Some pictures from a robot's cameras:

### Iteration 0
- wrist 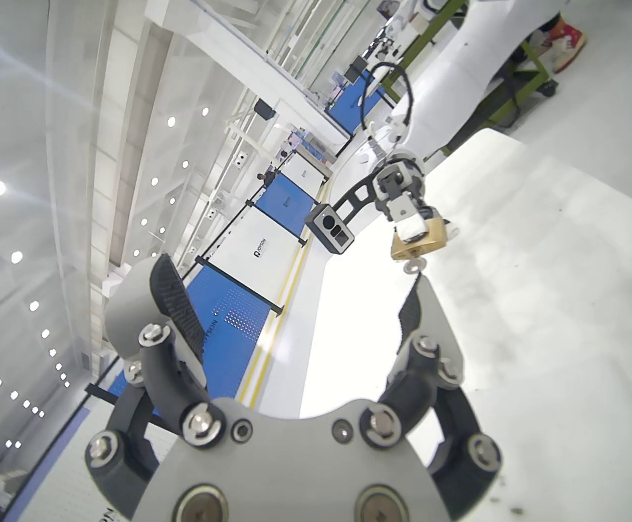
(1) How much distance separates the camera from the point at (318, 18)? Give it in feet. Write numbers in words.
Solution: Fourteen feet.
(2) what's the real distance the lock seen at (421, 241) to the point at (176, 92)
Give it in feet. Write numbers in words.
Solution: Twenty feet.

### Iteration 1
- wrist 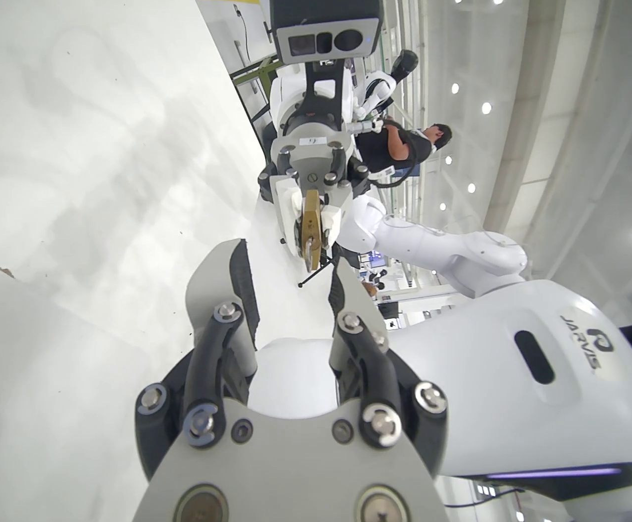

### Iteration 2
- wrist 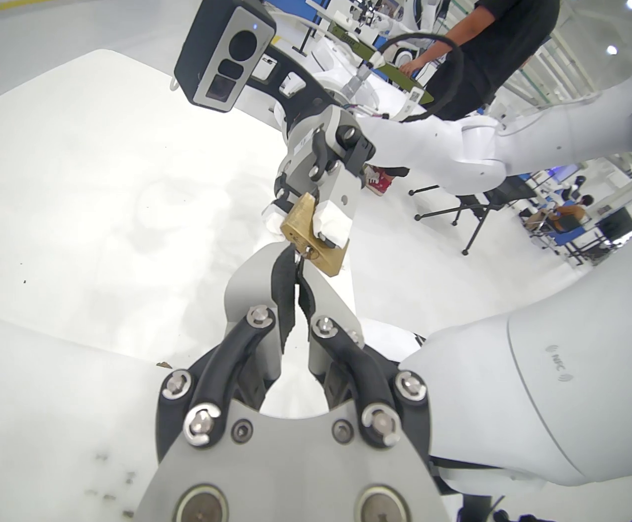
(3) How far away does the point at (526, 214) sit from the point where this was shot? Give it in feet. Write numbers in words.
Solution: Sixteen feet.
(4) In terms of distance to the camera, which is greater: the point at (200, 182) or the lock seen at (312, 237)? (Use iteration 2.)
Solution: The point at (200, 182).
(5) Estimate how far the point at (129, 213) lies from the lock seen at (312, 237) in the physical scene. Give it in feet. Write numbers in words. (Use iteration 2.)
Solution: One foot.
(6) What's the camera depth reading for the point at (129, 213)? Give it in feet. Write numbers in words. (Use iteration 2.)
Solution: One foot.
